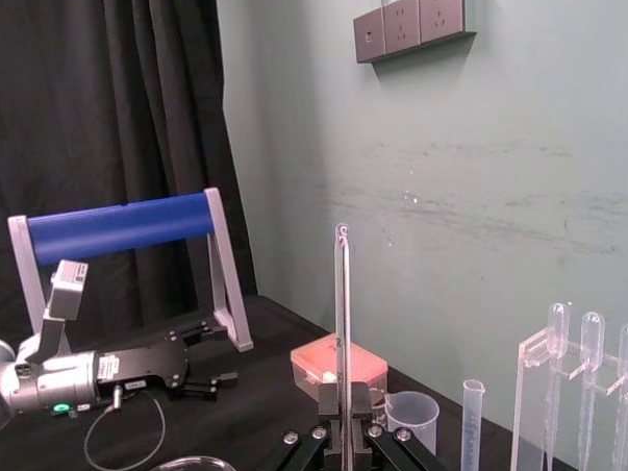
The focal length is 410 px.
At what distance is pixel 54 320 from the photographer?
14.88 inches

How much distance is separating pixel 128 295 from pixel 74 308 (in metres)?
0.883

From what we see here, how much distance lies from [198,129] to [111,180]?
353 millimetres

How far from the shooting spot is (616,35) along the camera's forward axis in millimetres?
525

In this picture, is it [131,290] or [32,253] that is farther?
[131,290]

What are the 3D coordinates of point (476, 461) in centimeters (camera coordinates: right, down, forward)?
(15.1, 20.9, 37.0)

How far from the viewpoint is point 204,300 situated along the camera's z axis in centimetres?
107.2

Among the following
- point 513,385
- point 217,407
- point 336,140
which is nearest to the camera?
point 217,407

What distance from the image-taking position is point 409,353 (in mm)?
984

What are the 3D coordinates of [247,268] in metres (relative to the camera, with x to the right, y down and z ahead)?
(-0.179, 0.088, 1.104)

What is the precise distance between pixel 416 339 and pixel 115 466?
67.6 cm

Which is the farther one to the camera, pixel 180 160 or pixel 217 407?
pixel 180 160

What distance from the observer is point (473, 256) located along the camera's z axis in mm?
773

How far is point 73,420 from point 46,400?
0.610 feet

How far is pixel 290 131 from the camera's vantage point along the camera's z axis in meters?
1.212

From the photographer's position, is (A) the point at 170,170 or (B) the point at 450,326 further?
(A) the point at 170,170

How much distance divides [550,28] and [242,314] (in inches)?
25.36

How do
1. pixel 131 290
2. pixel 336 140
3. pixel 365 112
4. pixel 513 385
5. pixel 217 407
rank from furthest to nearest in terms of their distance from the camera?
pixel 131 290, pixel 336 140, pixel 365 112, pixel 513 385, pixel 217 407

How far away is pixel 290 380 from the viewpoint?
2.001 feet

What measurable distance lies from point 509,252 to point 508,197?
0.318ft

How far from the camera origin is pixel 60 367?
430 mm

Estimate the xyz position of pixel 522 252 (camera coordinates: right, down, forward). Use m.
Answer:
(0.354, 0.029, 0.689)

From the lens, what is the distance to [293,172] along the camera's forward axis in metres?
1.245
